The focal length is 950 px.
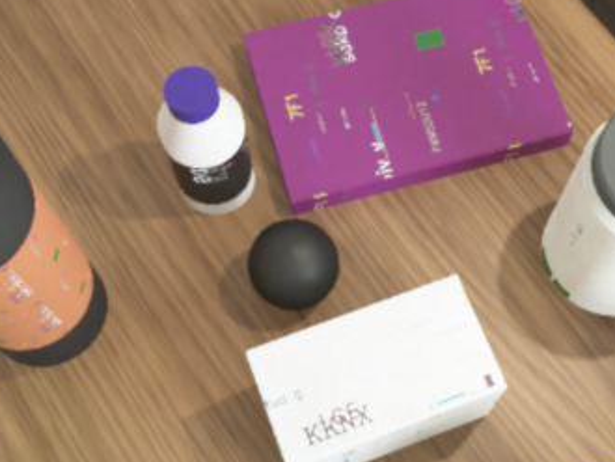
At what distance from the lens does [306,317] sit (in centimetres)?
59.7

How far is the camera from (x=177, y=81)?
1.746 feet

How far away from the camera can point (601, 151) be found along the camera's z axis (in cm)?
48.5

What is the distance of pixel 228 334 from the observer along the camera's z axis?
59.4cm

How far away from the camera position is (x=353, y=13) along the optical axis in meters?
0.658

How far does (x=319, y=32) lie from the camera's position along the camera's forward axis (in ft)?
2.144

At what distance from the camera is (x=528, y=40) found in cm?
64.6

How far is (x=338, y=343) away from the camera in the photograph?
1.682 ft
